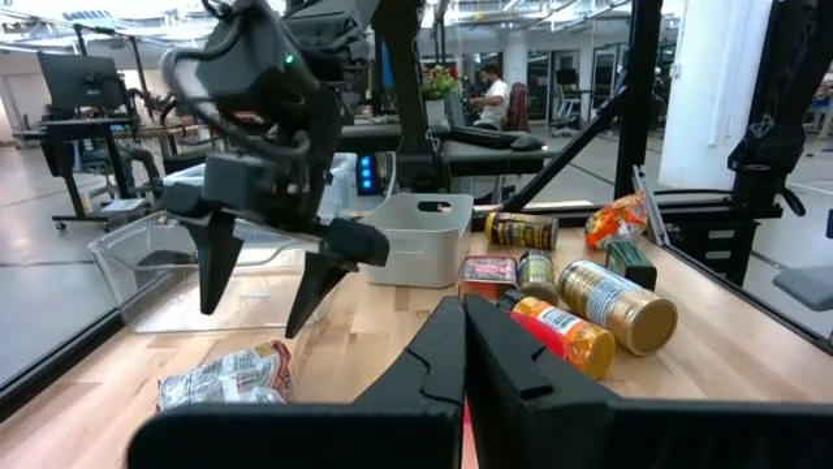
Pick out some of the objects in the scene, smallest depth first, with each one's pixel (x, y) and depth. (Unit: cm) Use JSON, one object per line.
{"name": "orange bottle", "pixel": [590, 348], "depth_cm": 34.6}
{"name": "small metal can", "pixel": [642, 321], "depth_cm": 37.4}
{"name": "dark green box", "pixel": [624, 258], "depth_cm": 46.3}
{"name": "small metal can", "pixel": [487, 276], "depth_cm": 47.1}
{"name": "small metal can", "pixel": [536, 274], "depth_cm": 48.1}
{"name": "orange snack bag", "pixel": [624, 219], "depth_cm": 62.9}
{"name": "small metal can", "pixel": [516, 229], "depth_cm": 66.2}
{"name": "computer monitor", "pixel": [453, 103], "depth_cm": 128.6}
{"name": "computer monitor", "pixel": [73, 81], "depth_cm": 343.0}
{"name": "computer monitor", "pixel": [564, 77], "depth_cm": 421.9}

